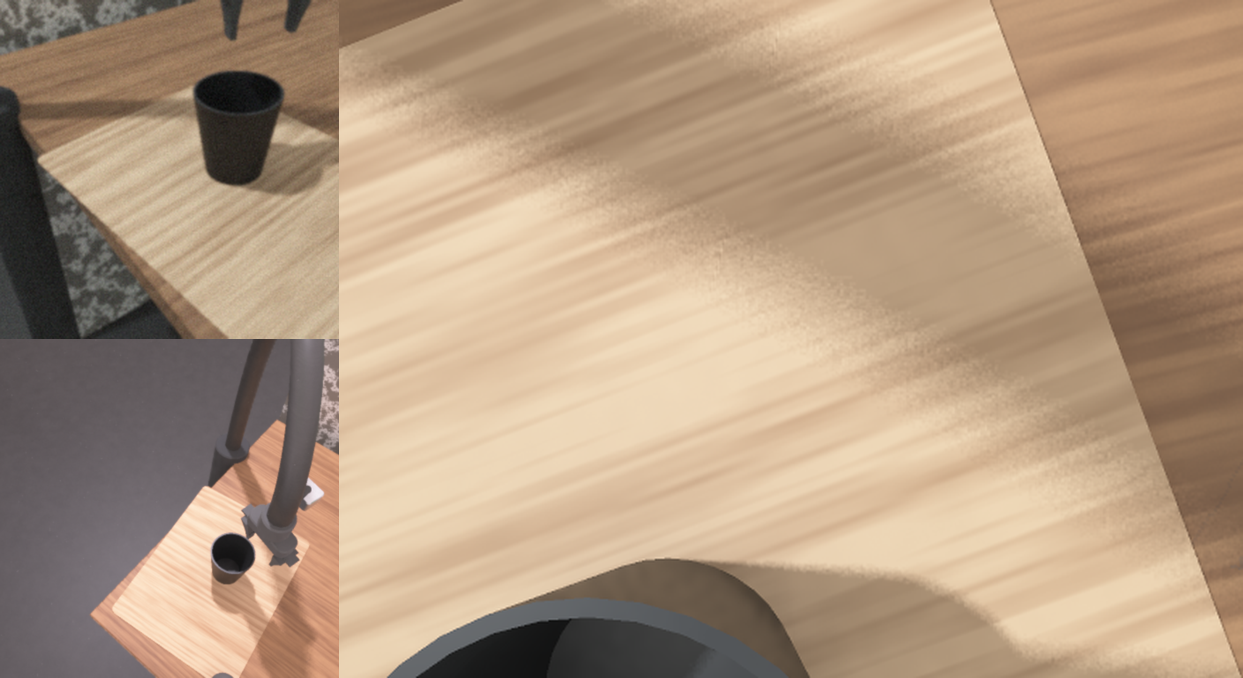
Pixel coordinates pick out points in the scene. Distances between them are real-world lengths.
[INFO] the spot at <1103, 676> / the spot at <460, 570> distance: 15.4 cm
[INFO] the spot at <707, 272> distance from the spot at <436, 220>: 6.6 cm
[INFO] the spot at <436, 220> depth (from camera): 26.5 cm
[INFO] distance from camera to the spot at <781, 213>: 26.3 cm
